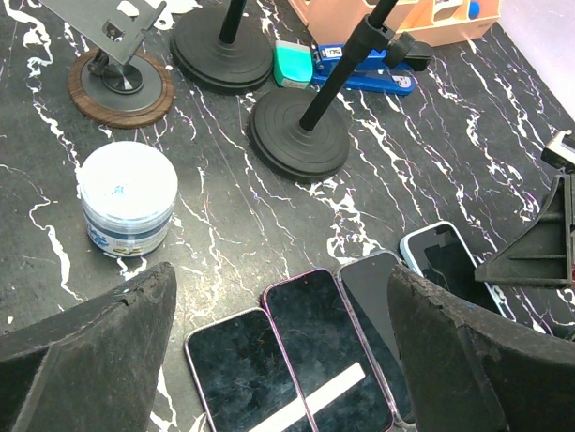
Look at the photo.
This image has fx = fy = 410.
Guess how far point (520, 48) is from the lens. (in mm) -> About 699 mm
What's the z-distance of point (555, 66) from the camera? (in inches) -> About 27 in
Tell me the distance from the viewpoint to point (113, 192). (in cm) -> About 27 cm
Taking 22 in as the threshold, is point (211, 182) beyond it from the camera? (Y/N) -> N
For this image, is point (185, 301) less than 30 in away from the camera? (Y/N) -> Y
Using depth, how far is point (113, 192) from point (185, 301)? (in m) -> About 0.11 m
